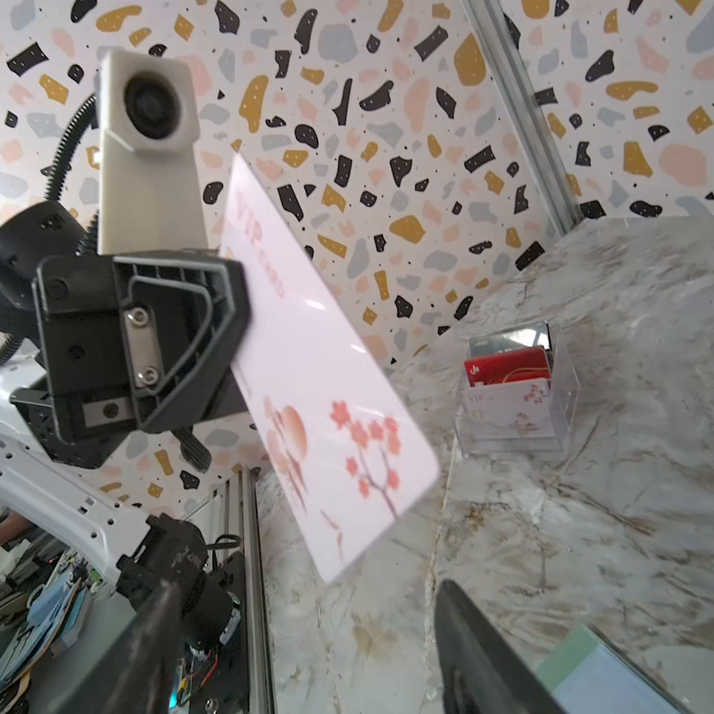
Putting the white-pink card near column 350, row 453 into the spot the red card near column 523, row 363 currently occupies means moving it which way in the image, right or left?
=> right
If a sensor reports each object's distance from the lens in meters, which reading would be higher, the white-pink card near column 350, row 453 or the red card near column 523, row 363?
=> the red card
If the red card near column 523, row 363 is struck on the side facing toward the white-pink card near column 350, row 453, which way does it get knocked from the camera's view, left or right?
=> right
If the gripper always grabs whichever remaining object is closest to the camera, would it grab the white-pink card near column 350, row 453 earlier than the red card near column 523, row 363?
=> yes
